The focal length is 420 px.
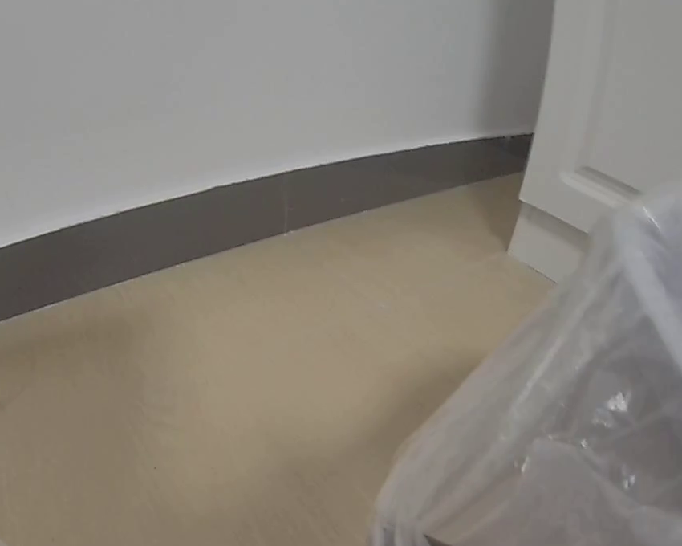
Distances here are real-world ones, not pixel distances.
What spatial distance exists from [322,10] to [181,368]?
46.1 centimetres

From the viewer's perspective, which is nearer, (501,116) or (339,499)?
(339,499)

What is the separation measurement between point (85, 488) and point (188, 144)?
38.4 centimetres

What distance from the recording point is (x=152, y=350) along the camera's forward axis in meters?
0.376

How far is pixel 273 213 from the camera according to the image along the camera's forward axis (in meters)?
0.589

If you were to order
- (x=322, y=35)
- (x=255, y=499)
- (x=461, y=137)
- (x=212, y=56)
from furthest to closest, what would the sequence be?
(x=461, y=137) > (x=322, y=35) > (x=212, y=56) > (x=255, y=499)

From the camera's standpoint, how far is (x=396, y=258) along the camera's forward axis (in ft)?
1.936

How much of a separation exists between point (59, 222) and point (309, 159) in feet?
1.133

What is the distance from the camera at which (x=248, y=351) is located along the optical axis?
1.298 ft

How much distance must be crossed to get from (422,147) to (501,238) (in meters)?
0.196

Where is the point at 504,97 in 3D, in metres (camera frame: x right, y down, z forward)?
(0.335, -0.338, 0.830)

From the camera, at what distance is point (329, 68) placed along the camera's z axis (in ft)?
1.789

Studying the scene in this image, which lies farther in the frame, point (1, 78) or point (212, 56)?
point (212, 56)

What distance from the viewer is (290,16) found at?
1.555 ft

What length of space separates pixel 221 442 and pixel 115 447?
0.282 feet

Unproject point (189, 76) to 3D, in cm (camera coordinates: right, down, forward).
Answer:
(-15.1, -22.2, 42.4)

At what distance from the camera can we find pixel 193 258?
530 mm

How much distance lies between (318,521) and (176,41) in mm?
467

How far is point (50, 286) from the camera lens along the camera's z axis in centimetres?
40.5

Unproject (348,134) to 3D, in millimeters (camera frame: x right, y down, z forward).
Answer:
(18, -200, 620)

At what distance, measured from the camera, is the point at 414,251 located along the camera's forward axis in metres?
0.614

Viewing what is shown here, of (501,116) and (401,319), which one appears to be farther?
(501,116)

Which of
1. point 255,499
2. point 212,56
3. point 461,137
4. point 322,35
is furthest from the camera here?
point 461,137
